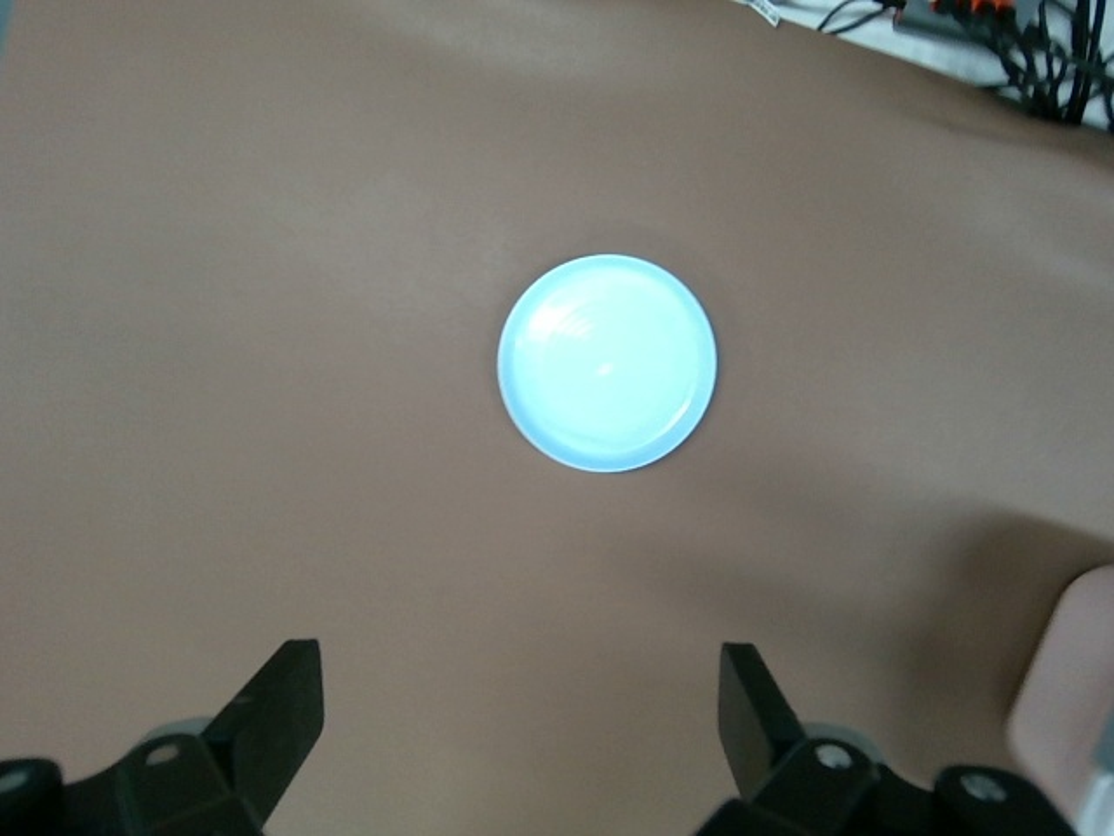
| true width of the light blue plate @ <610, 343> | 18.7 cm. |
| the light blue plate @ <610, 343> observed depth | 59.4 cm. |
